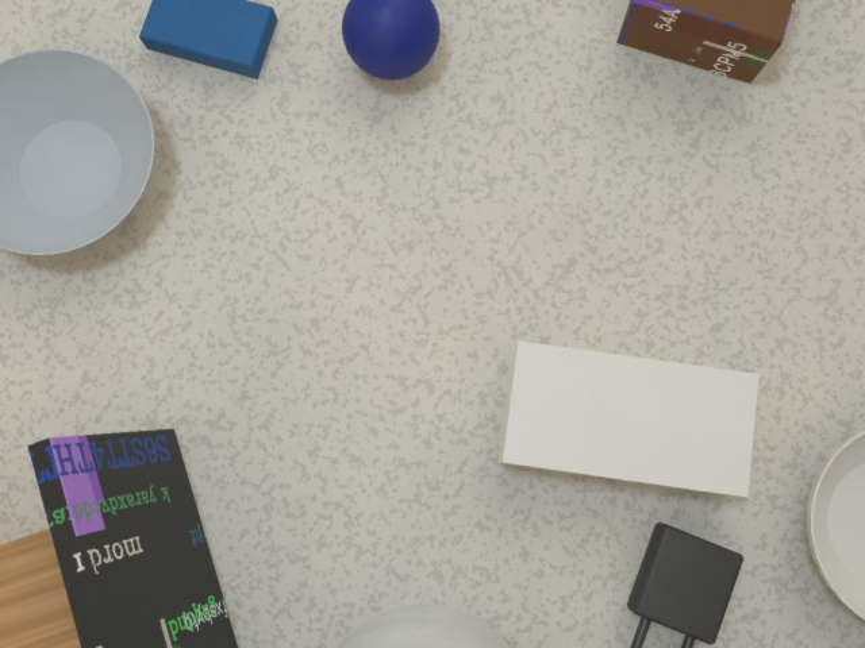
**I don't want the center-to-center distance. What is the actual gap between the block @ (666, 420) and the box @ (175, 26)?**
Approx. 0.170 m

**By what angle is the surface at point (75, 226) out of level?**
Approx. 44 deg

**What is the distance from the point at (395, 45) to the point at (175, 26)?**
Approx. 0.105 m

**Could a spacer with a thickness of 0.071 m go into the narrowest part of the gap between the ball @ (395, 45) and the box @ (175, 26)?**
No

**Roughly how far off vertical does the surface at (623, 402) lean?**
Approx. 90 deg

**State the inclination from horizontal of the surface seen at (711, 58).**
Approx. 90 deg

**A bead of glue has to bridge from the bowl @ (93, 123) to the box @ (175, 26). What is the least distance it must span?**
Approx. 0.024 m

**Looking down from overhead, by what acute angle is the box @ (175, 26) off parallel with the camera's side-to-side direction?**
Approx. 16 deg

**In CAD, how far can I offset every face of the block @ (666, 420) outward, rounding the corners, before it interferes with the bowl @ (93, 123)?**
Approx. 0.168 m

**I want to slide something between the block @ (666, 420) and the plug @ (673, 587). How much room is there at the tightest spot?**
Approx. 0.015 m

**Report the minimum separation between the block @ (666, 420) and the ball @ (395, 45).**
Approx. 0.127 m

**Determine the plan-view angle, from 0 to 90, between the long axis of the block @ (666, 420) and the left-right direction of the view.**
Approx. 8 deg

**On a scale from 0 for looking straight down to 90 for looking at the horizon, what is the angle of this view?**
Approx. 9 deg

